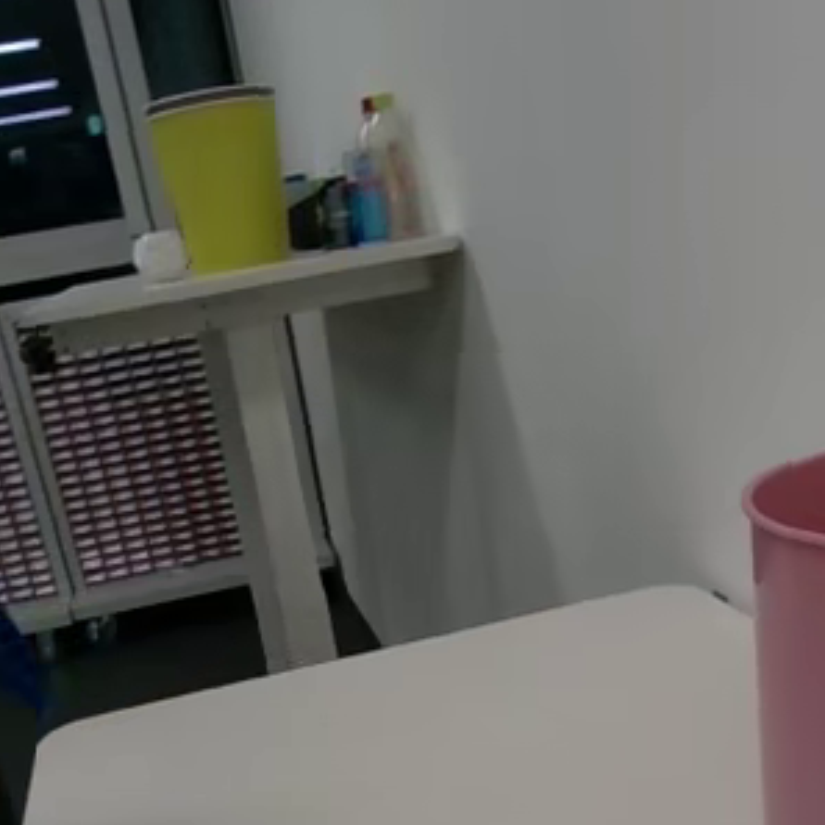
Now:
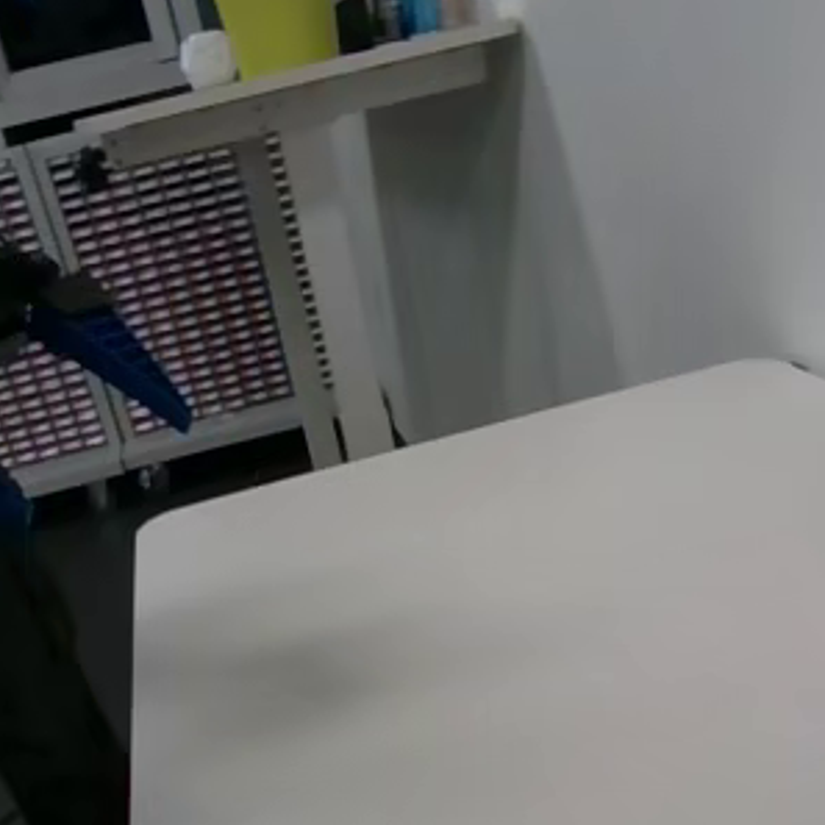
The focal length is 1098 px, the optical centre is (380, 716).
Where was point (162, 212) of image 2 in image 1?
[124, 376]
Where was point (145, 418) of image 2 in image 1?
[97, 569]
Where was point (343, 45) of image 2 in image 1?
[294, 245]
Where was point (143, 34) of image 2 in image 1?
[118, 212]
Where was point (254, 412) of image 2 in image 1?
[207, 567]
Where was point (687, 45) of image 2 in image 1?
[611, 284]
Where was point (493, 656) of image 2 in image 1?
out of view
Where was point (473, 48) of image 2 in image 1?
[415, 261]
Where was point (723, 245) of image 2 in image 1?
[647, 471]
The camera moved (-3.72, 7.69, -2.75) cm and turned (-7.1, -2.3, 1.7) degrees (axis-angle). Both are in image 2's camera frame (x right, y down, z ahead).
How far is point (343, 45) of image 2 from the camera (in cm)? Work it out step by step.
Same point in image 1: (294, 245)
Lens distortion: too large to triangulate
Estimated depth ≈ 170.8 cm
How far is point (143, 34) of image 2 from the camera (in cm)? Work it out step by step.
Same point in image 1: (118, 212)
Lens distortion: too large to triangulate
Estimated depth ≈ 325.0 cm
